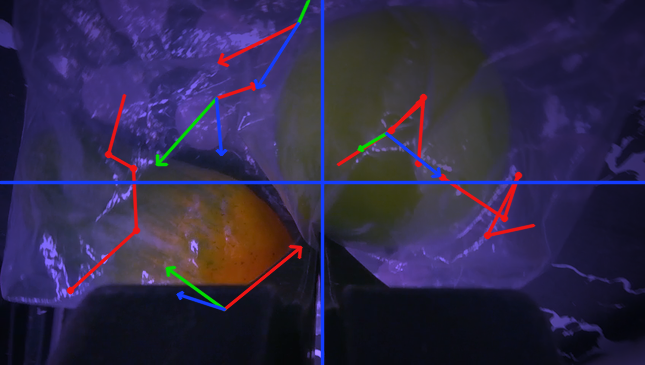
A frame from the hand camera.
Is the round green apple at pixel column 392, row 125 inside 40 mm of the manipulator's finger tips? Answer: no
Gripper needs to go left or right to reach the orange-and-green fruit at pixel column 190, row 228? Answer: Should be left.
